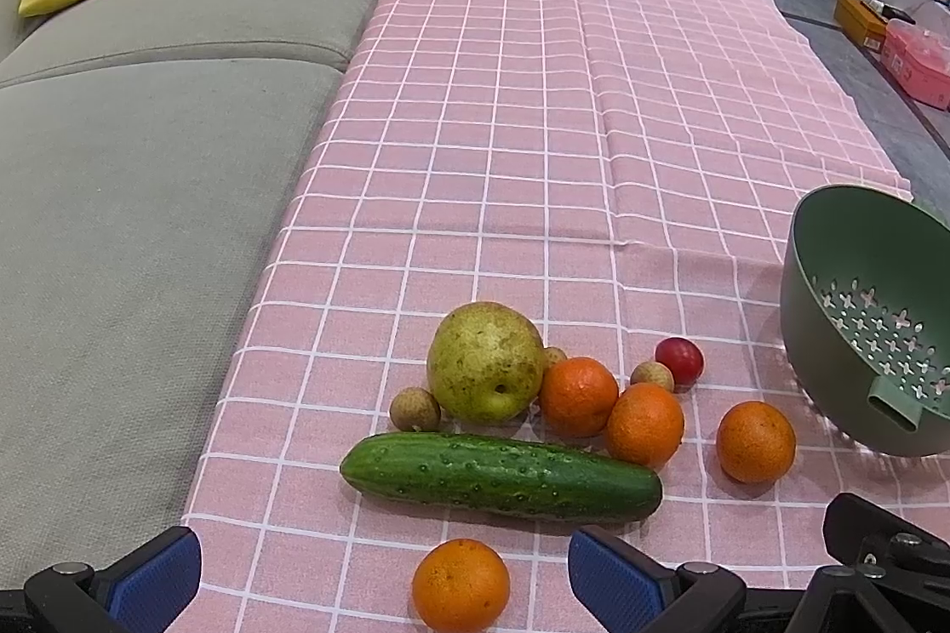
Query: Moving sideways at a steady speed, the green colander would exit the picture slowest by heading which way, left or right?
Result: left
Query: In top-left-origin pixel coordinates, would checking whether the y of the cucumber exceeds the y of the small red fruit located at (676, 355) return true?
Result: yes
Query: Which is safer from a crop that removes the bottom part of the photo, the small red fruit located at (676, 355) or the cucumber?
Result: the small red fruit
